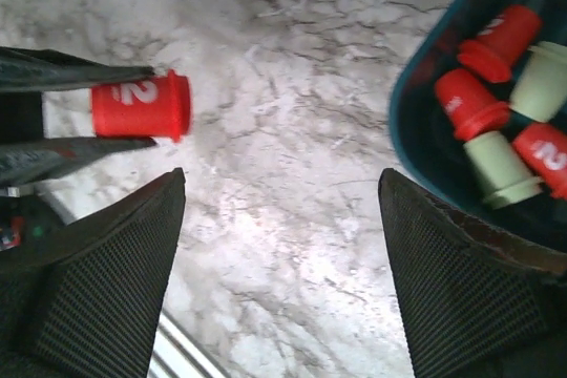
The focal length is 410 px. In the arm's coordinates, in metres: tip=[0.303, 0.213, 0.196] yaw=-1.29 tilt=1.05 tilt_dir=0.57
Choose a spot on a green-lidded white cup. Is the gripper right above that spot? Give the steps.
Green-lidded white cup: at (557, 69)
Where the gripper would land: (391, 178)
Gap right in the picture ≈ 0.107 m
Gap up in the picture ≈ 0.062 m
Picture right, in the arm's axes = (cos(yaw), sin(yaw)) = (cos(-1.29), sin(-1.29)) = (0.277, -0.961)
Picture up, in the arm's axes = (-sin(yaw), cos(yaw)) = (0.961, 0.277)
Move = gap right × picture right + gap up × picture up = 0.107 × (0.277, -0.961) + 0.062 × (0.961, 0.277) = (0.089, -0.086) m
New position = tip + move = (0.303, 0.213) + (0.089, -0.086) = (0.392, 0.127) m
Length of the move = √(0.089² + (-0.086)²) = 0.124 m
Lined up (within 0.02 m)? 0.124 ≥ 0.02, so no
